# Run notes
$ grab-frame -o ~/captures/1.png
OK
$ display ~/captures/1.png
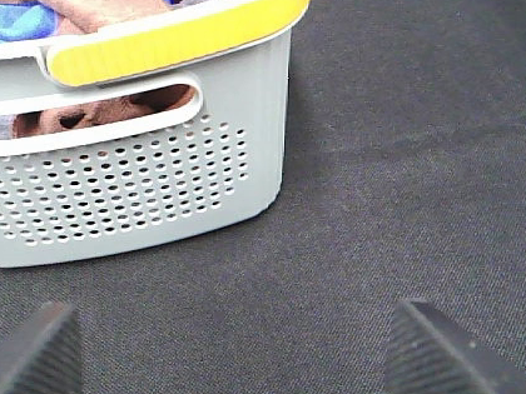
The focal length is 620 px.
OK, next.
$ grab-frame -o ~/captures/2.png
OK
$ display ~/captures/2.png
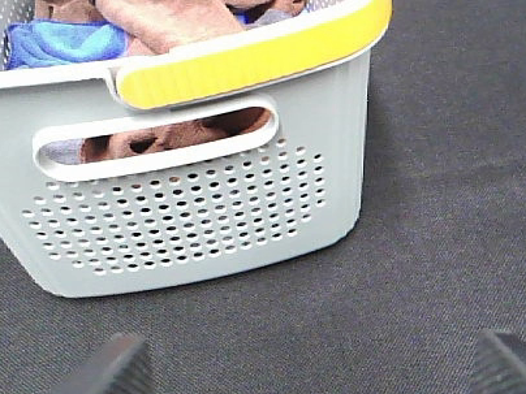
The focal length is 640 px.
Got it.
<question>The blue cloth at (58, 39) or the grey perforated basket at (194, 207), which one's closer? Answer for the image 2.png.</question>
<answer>The grey perforated basket</answer>
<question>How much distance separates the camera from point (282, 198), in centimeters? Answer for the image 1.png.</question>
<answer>Around 45.8 centimetres</answer>
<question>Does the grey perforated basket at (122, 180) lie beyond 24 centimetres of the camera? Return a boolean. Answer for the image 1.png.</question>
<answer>True</answer>
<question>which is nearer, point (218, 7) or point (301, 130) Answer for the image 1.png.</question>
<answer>Point (218, 7)</answer>
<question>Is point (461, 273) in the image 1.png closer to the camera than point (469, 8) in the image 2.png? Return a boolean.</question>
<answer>True</answer>
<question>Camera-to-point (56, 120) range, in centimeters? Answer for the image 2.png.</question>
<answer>Around 29.8 centimetres</answer>
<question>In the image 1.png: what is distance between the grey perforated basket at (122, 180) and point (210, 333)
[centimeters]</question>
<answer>Around 11.3 centimetres</answer>
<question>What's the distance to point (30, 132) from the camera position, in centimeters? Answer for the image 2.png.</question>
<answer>Around 30.2 centimetres</answer>
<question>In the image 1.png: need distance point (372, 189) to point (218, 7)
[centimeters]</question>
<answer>Around 22.3 centimetres</answer>
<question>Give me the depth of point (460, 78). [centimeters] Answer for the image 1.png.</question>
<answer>Around 53.7 centimetres</answer>
